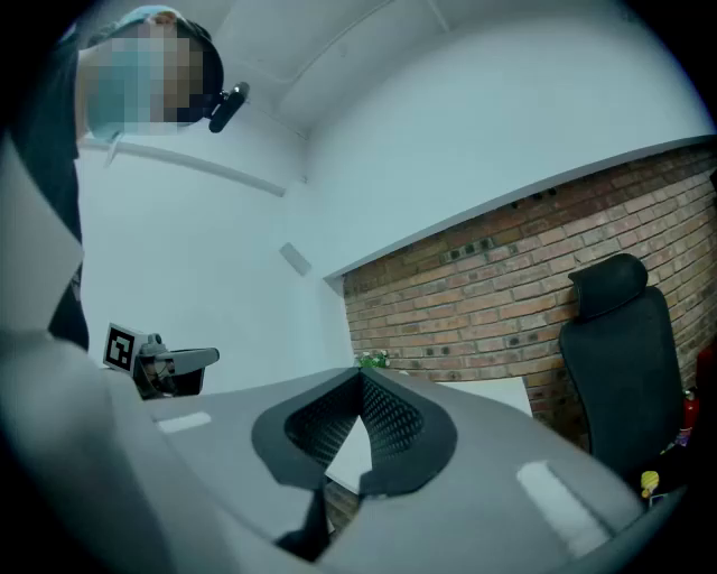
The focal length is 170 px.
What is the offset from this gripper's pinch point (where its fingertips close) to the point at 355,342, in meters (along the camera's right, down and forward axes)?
(-0.044, 0.322, 0.917)

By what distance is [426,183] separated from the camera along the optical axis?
0.641 meters

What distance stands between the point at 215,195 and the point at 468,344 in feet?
5.128

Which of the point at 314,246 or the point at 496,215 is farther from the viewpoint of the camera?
the point at 314,246

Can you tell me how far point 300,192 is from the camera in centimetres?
115.5

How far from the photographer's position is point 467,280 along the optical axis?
65.6cm

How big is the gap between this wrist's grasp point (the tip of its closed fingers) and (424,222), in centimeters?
66.4

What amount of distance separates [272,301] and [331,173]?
96.0 cm

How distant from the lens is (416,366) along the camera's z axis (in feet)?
2.504

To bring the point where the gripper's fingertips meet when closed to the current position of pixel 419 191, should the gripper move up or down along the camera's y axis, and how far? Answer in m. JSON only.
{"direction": "up", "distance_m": 0.447}

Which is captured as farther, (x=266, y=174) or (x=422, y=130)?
(x=266, y=174)

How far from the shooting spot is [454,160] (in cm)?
56.0

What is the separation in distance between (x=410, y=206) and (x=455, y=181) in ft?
0.698

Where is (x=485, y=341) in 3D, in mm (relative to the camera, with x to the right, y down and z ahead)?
(494, 239, 582)

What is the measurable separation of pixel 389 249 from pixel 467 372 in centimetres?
66.2

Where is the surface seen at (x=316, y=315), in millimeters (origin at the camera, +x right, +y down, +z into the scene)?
(-280, 196, 970)

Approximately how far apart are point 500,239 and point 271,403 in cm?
82.2

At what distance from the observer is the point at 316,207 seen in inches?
45.58

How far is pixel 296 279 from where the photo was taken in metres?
1.042

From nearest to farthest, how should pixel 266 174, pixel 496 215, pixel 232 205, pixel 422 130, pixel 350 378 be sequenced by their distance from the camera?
pixel 350 378, pixel 496 215, pixel 422 130, pixel 232 205, pixel 266 174

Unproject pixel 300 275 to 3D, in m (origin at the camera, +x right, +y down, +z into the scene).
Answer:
(-0.415, -0.048, 1.075)

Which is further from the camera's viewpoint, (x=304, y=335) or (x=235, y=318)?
(x=304, y=335)

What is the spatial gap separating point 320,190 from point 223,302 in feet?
3.217

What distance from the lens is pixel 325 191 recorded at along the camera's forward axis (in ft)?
3.639

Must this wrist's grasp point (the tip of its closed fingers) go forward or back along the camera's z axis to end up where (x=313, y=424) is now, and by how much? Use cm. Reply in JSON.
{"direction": "back", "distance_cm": 5.0}

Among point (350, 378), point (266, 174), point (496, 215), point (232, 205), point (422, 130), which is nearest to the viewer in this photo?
point (350, 378)

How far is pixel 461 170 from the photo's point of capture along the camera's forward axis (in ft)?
1.787
